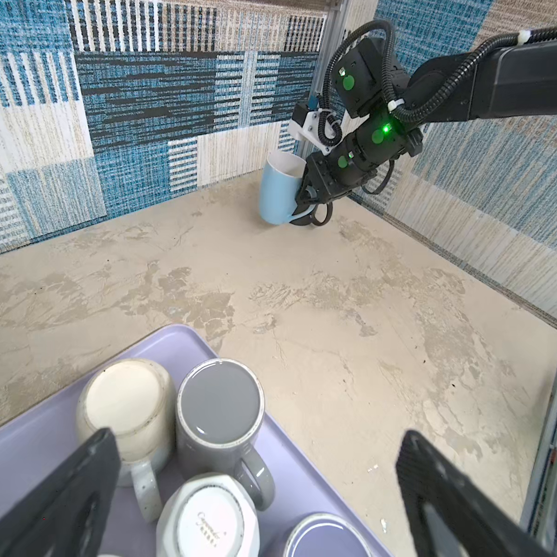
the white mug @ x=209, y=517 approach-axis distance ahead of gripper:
5.9 cm.
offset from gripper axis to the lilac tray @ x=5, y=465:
24.7 cm to the left; 20.9 cm down.
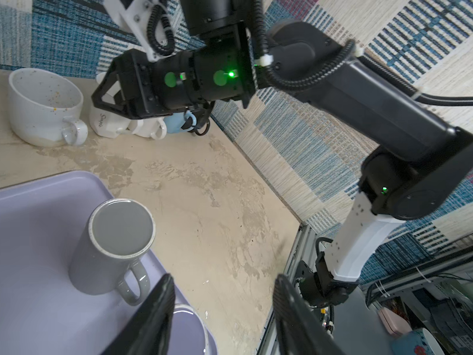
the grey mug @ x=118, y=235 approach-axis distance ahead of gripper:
11.5 cm.
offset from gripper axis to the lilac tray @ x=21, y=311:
23.2 cm to the left; 14.9 cm down.
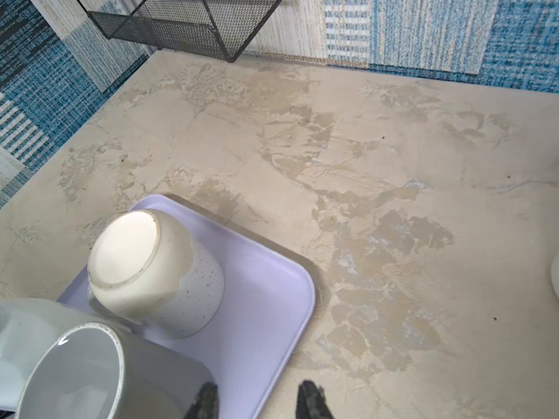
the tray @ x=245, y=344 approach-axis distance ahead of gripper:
13.8 cm.
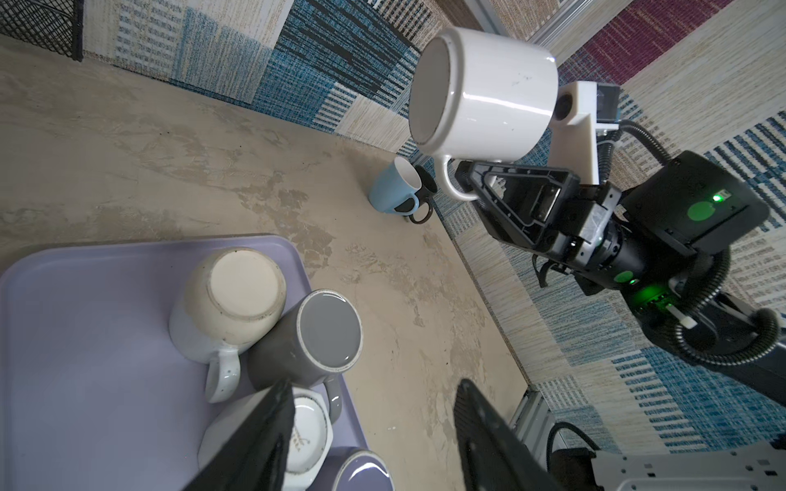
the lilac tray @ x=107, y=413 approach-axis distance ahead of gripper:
8.0 cm.
